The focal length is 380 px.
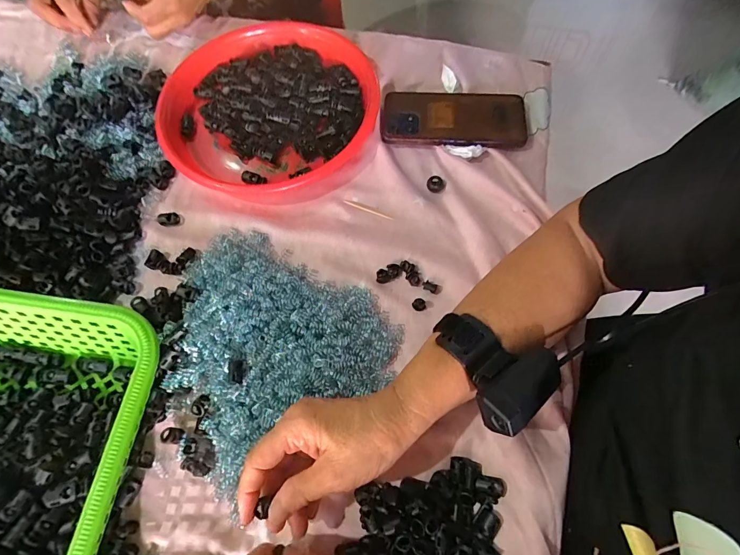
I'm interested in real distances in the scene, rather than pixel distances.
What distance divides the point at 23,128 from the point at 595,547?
72.3 centimetres

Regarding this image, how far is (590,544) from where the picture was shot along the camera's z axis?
0.257 m

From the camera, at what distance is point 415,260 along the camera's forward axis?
1.257 ft

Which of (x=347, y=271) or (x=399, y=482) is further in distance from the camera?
(x=347, y=271)

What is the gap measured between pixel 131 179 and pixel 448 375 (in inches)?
16.17

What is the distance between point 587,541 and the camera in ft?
0.850

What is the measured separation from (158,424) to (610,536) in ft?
1.204

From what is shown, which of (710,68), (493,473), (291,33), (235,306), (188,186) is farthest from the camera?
(710,68)

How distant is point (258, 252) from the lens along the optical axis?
1.289ft

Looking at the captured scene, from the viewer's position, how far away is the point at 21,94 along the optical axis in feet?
1.614

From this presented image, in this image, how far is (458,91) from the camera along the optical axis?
0.468 m

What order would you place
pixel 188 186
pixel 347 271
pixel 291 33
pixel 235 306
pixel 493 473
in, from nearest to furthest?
pixel 493 473 → pixel 235 306 → pixel 347 271 → pixel 188 186 → pixel 291 33

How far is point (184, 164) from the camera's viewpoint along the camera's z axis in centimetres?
41.4

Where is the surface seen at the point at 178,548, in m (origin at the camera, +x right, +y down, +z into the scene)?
(-0.155, 0.220, 0.299)

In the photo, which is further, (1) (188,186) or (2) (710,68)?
(2) (710,68)

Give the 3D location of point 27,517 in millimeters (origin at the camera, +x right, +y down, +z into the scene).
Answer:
(-248, 174, 270)

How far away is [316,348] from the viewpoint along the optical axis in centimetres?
33.4

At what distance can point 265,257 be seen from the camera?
39.0 centimetres

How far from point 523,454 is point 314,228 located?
0.936 feet

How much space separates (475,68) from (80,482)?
0.582 m

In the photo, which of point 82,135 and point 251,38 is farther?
point 251,38

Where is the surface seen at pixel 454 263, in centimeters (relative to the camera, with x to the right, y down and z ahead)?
(8.5, -1.4, 37.7)

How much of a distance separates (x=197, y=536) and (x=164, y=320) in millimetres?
185
